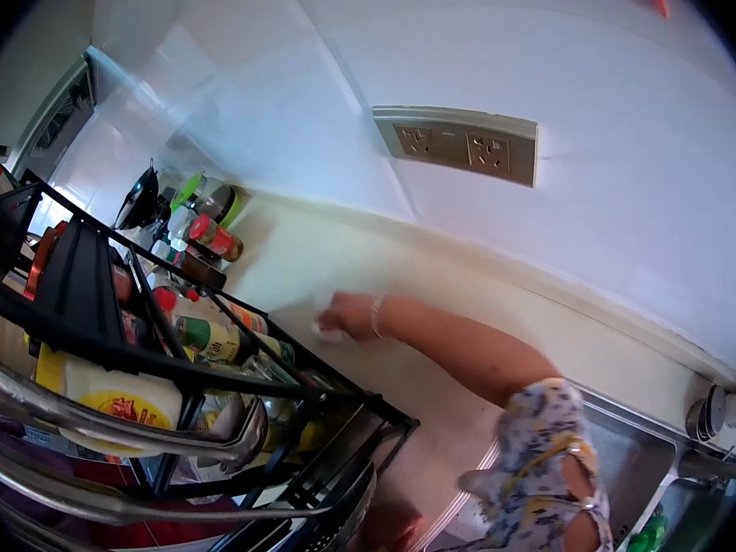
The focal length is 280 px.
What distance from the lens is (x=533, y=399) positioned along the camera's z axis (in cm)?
20.8

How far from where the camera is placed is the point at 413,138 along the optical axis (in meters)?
0.25

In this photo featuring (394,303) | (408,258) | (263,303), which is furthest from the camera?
(263,303)

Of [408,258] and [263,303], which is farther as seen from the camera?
[263,303]

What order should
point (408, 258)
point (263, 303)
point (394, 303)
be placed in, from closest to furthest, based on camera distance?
point (394, 303) < point (408, 258) < point (263, 303)

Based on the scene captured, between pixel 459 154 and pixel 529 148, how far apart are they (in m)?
0.07

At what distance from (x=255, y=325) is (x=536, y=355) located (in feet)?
1.38

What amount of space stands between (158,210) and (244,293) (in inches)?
39.91

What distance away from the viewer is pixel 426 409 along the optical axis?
1.193 feet

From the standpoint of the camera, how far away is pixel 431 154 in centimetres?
25.6

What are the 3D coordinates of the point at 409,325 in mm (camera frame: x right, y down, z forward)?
(49, 58, 325)

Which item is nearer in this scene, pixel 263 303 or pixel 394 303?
pixel 394 303

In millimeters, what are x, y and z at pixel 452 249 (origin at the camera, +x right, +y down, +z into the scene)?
(116, -37, 378)

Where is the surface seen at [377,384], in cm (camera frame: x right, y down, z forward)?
(1.4, 16.1, 39.7)

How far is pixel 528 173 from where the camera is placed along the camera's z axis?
0.658ft

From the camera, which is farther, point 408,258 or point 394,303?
point 408,258

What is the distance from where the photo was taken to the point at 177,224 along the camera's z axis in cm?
55.7

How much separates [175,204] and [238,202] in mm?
194

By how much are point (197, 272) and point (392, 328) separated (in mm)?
503

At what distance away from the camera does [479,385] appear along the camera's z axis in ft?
0.91

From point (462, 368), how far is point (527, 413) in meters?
0.09

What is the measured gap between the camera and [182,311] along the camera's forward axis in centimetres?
33.9

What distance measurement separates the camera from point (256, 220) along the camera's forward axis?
672 mm
